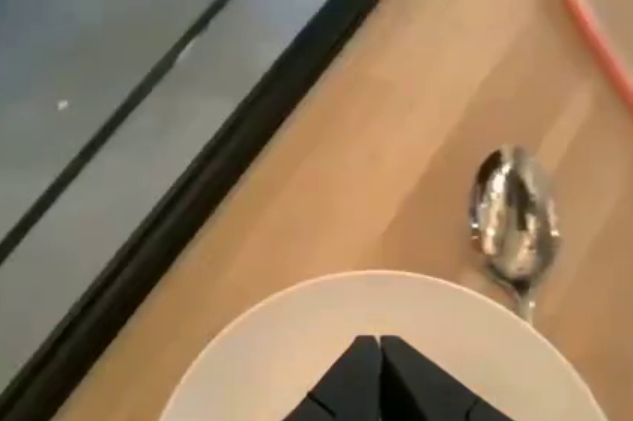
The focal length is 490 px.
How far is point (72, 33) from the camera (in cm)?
194.9
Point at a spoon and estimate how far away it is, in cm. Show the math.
Location: (510, 202)
Endpoints: (472, 242), (556, 227)
Span in pixels = sqrt((556 - 472)^2 + (242 - 227)^2) = 85 px
True span: about 4.4 cm
Distance = focal length * true span / span in pixels = 490 * 4.4 / 85 = 25.4 cm
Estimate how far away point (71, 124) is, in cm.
170.5
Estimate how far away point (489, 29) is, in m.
0.315
